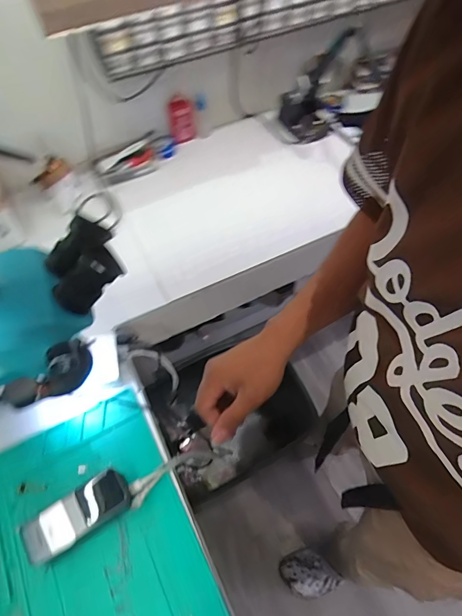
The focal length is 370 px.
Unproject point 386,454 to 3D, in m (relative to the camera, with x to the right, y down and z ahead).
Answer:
(0.146, 0.138, 0.351)

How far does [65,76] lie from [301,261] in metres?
0.56

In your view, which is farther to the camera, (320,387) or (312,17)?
(320,387)

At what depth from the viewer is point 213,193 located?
0.99m

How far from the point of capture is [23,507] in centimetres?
52.3

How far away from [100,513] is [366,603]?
1.05m

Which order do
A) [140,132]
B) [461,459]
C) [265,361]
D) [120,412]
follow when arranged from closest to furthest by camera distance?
[461,459], [265,361], [120,412], [140,132]

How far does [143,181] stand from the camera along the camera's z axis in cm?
91.5

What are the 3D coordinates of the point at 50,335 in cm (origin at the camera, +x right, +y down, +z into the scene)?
(-18.9, 2.9, 39.1)

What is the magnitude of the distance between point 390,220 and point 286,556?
1202mm

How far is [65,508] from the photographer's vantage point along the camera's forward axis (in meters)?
0.48

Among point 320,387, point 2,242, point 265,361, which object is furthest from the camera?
point 320,387

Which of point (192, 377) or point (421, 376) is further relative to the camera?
point (192, 377)

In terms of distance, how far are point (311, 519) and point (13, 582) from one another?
968 millimetres

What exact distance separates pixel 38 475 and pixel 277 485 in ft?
3.02

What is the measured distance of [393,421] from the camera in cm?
31.6

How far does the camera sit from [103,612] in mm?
456

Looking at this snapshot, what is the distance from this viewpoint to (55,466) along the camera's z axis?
552mm

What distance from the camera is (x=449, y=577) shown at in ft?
1.65

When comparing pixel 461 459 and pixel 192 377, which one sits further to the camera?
pixel 192 377

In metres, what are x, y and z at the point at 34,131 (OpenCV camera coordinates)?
(-0.409, -0.369, 0.782)

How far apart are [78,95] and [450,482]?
0.84 metres

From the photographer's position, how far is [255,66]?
0.92m
